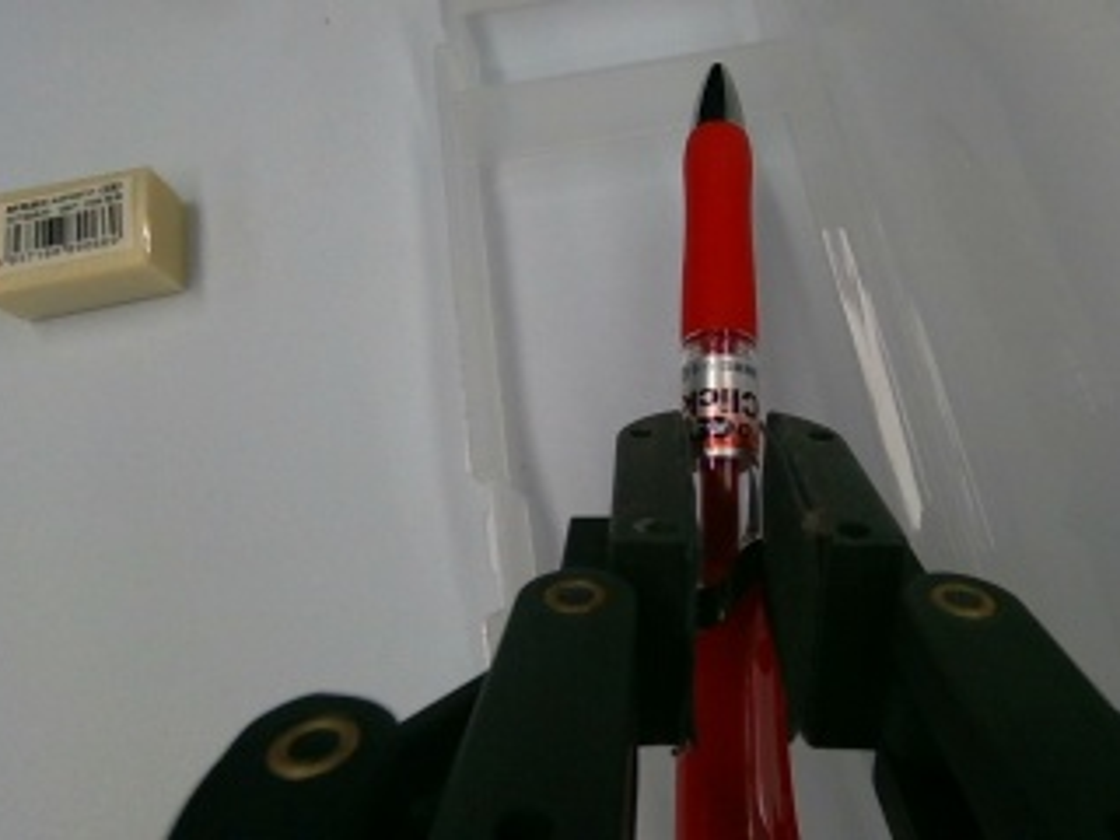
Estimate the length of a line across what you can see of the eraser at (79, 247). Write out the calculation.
Real span ≈ 2.3 cm
Endpoints: (68, 184), (90, 305)
Span in the image = √((90 - 68)² + (305 - 184)²) = 123 px
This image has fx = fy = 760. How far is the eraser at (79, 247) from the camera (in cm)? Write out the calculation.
Depth = focal length · real span / span in the image = 760 · 2.3 / 123 = 14.2 cm
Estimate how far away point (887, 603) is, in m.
0.07
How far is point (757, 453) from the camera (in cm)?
9.1
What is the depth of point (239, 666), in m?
0.13
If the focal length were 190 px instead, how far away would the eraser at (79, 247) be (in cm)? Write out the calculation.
Depth = focal length · real span / span in the image = 190 · 2.3 / 123 = 3.6 cm
